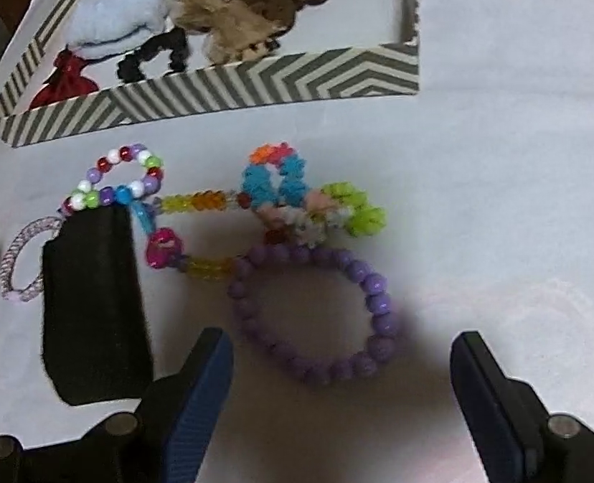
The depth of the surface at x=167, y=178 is 23.9 cm.
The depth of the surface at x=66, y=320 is 18.4 cm.
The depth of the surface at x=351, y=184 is 20.2 cm.
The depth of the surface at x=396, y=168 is 20.1 cm.
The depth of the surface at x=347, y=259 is 18.5 cm.
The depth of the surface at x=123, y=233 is 21.3 cm.
